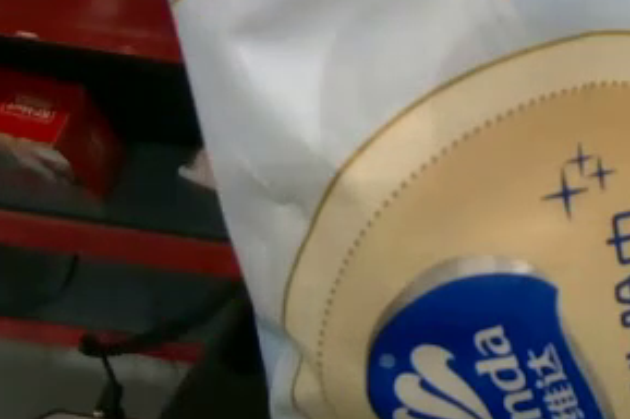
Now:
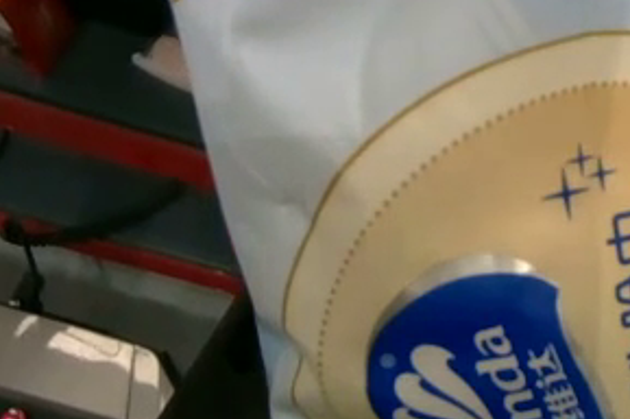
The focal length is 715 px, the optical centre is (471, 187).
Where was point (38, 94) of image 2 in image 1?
[99, 217]
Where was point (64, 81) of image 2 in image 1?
[121, 202]
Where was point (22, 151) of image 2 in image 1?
[91, 269]
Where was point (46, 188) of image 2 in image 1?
[117, 301]
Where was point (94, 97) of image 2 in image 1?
[149, 212]
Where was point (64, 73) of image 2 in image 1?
[120, 194]
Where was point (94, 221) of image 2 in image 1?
[164, 326]
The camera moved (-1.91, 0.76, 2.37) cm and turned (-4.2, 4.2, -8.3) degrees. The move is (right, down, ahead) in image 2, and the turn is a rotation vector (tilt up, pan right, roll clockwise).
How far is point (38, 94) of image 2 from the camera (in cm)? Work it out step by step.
Same point in image 1: (99, 217)
Lens distortion: small
With the camera's turn undone = (99, 217) rotated by (4.2, -4.2, 8.3) degrees = (32, 105)
Shift in y = 105 - 94 = 11 px
Pixels from centre = 105 - 187 = -82 px
Depth = (focal length * move down - pixels from centre * move ahead) / shift = (715 * 0.76 - (-82) * 2.37) / 11 = (543.4 - (-194.34)) / 11 = 737.74 / 11 = 67.1 cm
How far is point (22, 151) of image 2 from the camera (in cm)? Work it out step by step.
Same point in image 1: (91, 269)
Lens distortion: small
With the camera's turn undone = (91, 269) rotated by (4.2, -4.2, 8.3) degrees = (18, 157)
Shift in y = 157 - 151 = 6 px, too small to triangulate
Depth: about 100.9 cm
